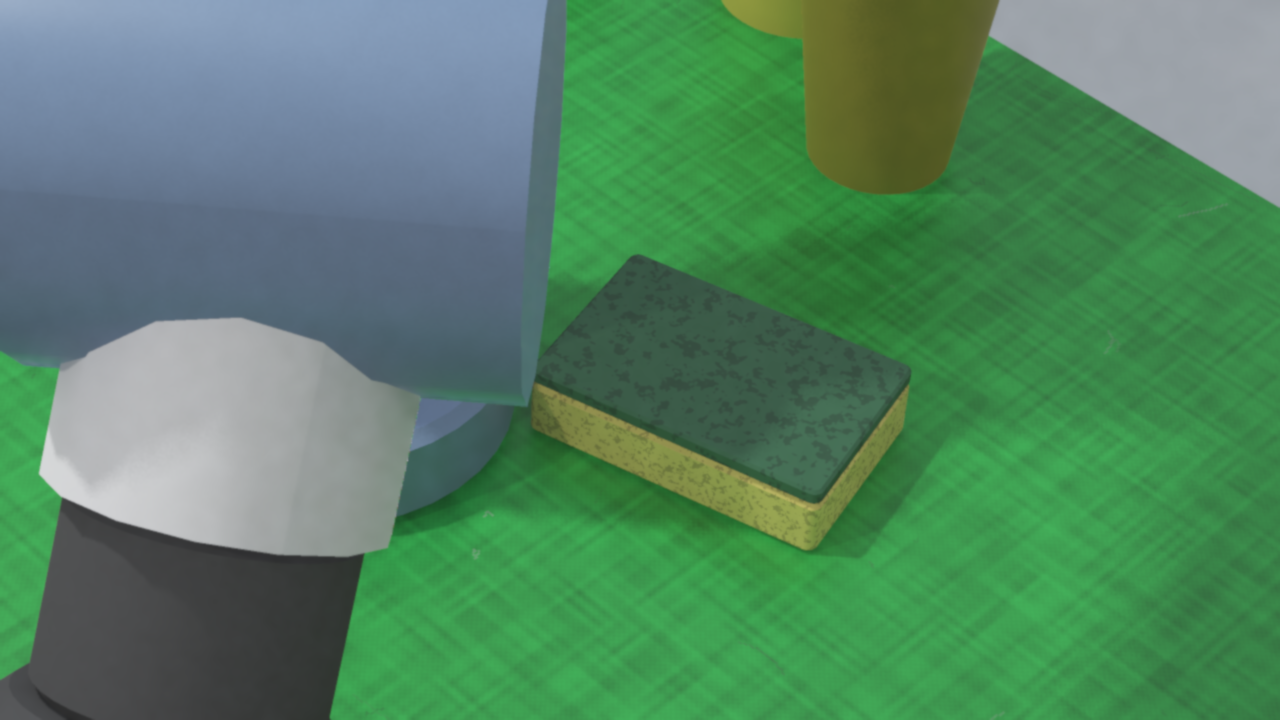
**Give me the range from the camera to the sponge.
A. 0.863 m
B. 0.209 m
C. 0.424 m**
A

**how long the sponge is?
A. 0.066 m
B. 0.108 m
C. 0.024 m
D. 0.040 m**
B

